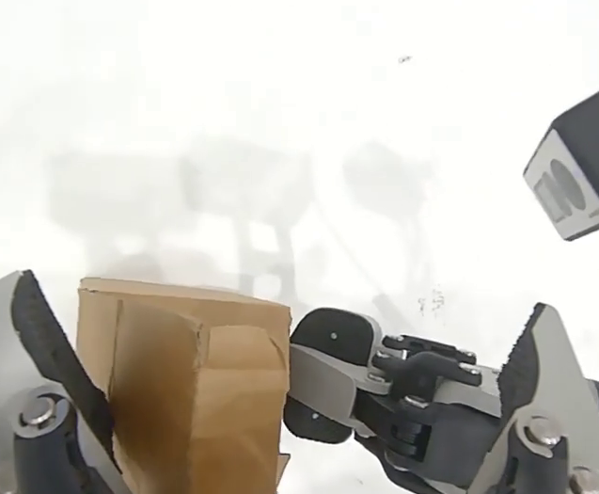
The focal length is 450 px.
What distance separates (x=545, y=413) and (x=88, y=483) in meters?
0.085

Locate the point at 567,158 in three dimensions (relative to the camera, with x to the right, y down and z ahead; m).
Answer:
(0.076, -0.025, 0.129)

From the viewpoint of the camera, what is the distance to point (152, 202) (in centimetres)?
23.6

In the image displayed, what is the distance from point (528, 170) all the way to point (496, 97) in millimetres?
203

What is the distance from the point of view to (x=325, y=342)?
192 millimetres

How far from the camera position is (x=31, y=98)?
0.691 feet

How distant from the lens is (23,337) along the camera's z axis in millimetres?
83

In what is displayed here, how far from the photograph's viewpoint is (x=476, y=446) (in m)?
0.135

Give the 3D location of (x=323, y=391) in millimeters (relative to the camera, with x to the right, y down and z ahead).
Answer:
(10, 56, 171)

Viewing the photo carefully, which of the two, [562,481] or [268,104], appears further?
[268,104]

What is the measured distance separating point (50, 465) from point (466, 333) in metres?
0.321

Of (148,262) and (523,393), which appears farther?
(148,262)

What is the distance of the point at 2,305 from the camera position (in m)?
0.088

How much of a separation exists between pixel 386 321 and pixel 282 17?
19.8cm

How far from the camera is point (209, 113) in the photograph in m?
0.249

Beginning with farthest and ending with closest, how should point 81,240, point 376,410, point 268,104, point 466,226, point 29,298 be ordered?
1. point 466,226
2. point 268,104
3. point 81,240
4. point 376,410
5. point 29,298

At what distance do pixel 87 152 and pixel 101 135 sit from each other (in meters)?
0.011

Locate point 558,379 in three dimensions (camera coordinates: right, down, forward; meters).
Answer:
(0.057, 0.029, 0.095)

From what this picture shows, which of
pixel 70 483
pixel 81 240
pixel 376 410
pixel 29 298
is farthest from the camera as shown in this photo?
pixel 81 240

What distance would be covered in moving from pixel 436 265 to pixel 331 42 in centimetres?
16.3

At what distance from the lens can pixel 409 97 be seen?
1.017 feet

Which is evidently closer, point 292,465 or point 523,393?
point 523,393

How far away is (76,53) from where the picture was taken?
0.220 m
